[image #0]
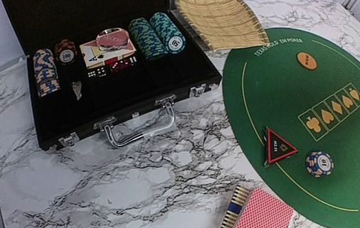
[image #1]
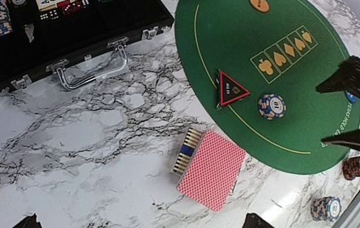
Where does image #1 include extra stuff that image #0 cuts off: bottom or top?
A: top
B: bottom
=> B: bottom
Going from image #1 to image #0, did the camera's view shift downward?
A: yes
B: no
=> B: no
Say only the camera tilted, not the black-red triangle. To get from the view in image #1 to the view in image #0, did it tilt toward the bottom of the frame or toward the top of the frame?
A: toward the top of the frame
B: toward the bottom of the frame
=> A: toward the top of the frame
